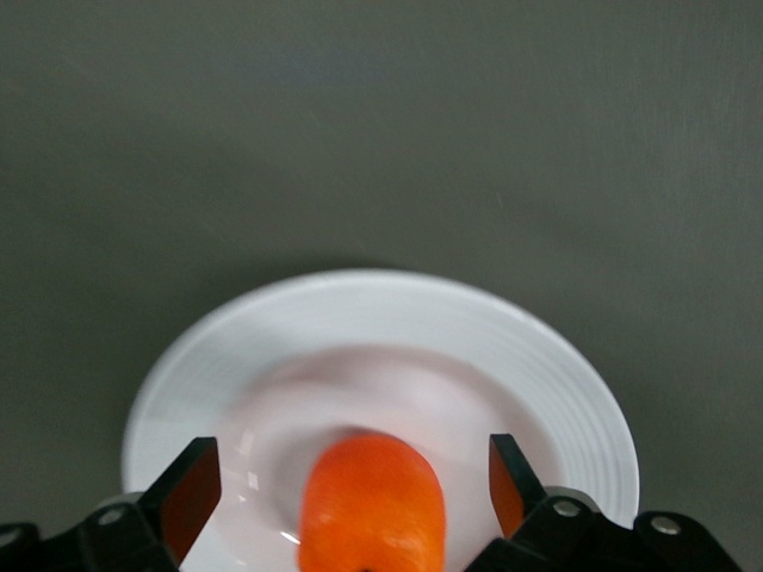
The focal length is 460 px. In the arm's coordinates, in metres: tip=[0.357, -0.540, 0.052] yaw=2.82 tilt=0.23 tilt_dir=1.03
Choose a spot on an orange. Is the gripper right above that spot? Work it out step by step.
Orange: pixel (371, 501)
Going straight down, the gripper lands at: (366, 402)
Error right in the image ≈ 0.006 m
Error up in the image ≈ -0.014 m
Image right, in the arm's axes = (cos(yaw), sin(yaw)) = (cos(2.82), sin(2.82)) = (-0.949, 0.316)
Image up, in the arm's axes = (-sin(yaw), cos(yaw)) = (-0.316, -0.949)
Move = error right × image right + error up × image up = 0.006 × (-0.949, 0.316) + (-0.014) × (-0.316, -0.949) = (-0.001, 0.015) m
Goal = tip + move = (0.357, -0.540) + (-0.001, 0.015) = (0.356, -0.525) m
Length of the move = √((-0.001)² + 0.015²) = 0.015 m
Lined up (within 0.02 m)? 0.015 < 0.02, so yes
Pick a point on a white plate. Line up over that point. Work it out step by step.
White plate: pixel (394, 322)
Going straight down, the gripper lands at: (366, 402)
Error right in the image ≈ 0.014 m
Error up in the image ≈ 0.044 m
Image right, in the arm's axes = (cos(yaw), sin(yaw)) = (cos(2.82), sin(2.82)) = (-0.949, 0.316)
Image up, in the arm's axes = (-sin(yaw), cos(yaw)) = (-0.316, -0.949)
Move = error right × image right + error up × image up = 0.014 × (-0.949, 0.316) + 0.044 × (-0.316, -0.949) = (-0.027, -0.037) m
Goal = tip + move = (0.357, -0.540) + (-0.027, -0.037) = (0.330, -0.577) m
Length of the move = √((-0.027)² + (-0.037)²) = 0.046 m
Lined up already (within 0.02 m)? 0.046 ≥ 0.02, so no
